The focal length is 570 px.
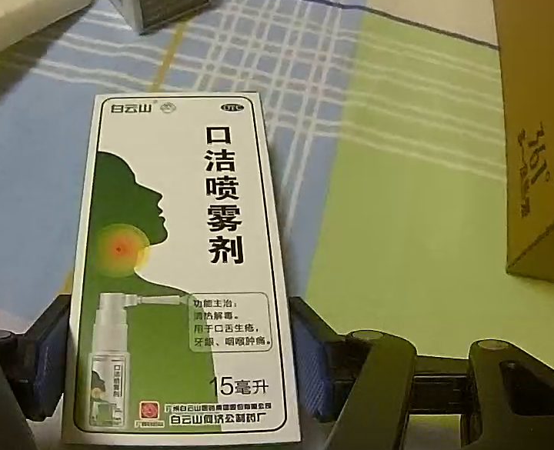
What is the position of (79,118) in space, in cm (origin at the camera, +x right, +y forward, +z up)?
(-7.5, 21.0, 4.1)

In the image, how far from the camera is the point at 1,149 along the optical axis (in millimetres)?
200

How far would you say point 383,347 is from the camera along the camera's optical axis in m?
0.10

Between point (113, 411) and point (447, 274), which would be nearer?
point (113, 411)

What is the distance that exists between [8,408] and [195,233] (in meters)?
0.07

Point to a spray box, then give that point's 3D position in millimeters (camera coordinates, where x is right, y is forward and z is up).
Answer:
(183, 278), at (-21, 129, -12)

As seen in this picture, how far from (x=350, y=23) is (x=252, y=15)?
0.144 ft

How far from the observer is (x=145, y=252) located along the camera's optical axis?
0.427ft

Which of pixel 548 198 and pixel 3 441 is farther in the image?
pixel 548 198

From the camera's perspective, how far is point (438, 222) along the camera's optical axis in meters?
0.20

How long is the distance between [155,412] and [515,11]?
0.706ft

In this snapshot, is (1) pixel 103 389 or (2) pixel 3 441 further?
(1) pixel 103 389

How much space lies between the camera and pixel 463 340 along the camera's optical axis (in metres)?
0.19

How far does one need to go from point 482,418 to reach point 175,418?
6.6cm

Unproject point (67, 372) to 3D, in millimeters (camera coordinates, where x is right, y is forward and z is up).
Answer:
(-44, 115, -32)

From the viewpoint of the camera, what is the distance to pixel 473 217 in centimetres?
20.7

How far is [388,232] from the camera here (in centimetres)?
20.1

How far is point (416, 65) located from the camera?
238mm
